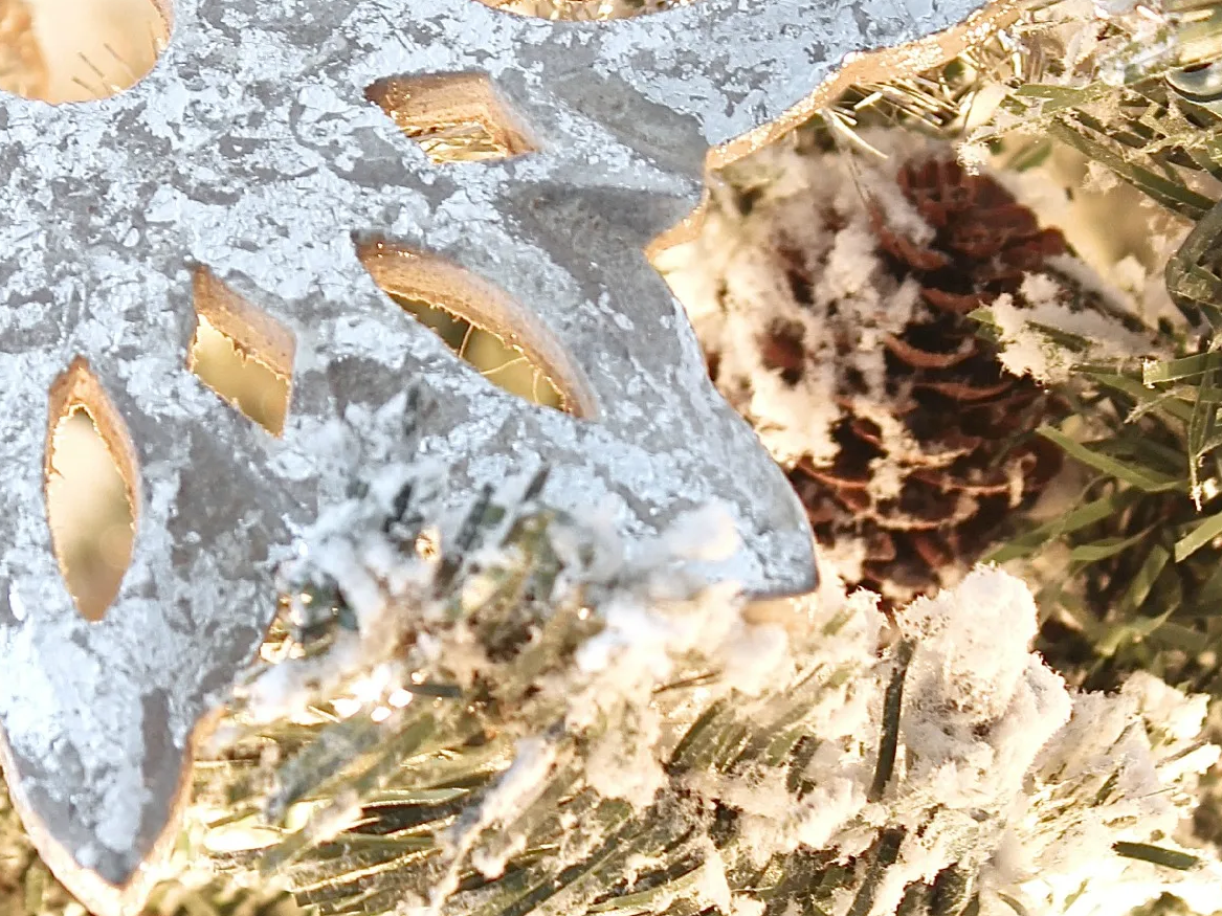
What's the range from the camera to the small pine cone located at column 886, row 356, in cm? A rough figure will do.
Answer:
The depth is 26 centimeters.
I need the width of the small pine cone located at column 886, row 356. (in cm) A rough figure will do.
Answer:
3 centimeters wide.
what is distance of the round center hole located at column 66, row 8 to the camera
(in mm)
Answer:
I'd say 320 millimeters.
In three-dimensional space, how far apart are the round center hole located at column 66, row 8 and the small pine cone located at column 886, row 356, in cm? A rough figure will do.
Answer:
They're about 9 centimeters apart.
